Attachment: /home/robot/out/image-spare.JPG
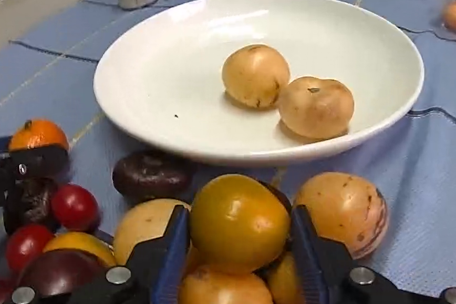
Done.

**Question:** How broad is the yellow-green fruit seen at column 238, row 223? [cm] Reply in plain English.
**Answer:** Around 3.7 cm across.

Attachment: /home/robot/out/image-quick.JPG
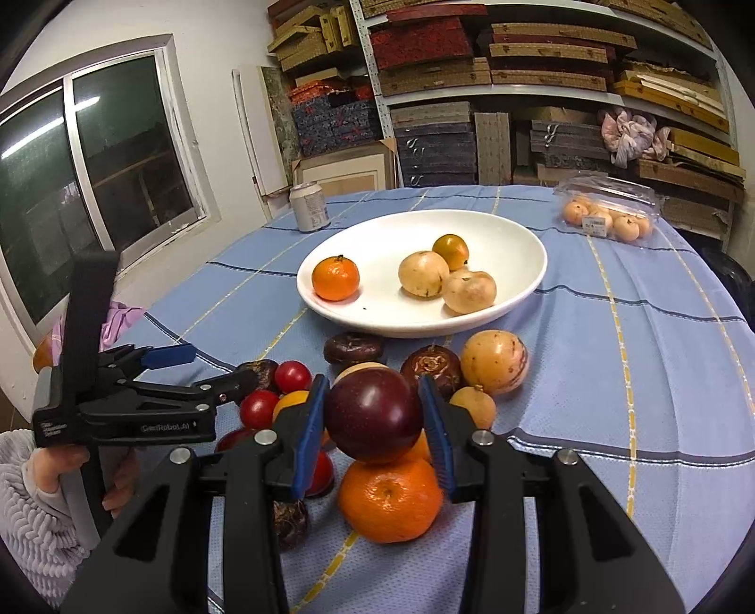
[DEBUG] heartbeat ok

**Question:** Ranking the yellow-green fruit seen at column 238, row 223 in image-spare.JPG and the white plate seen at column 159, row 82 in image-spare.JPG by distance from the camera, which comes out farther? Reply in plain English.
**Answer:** I think the white plate.

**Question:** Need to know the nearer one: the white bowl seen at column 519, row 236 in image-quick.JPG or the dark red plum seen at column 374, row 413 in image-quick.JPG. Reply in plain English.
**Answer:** Pretty sure it's the dark red plum.

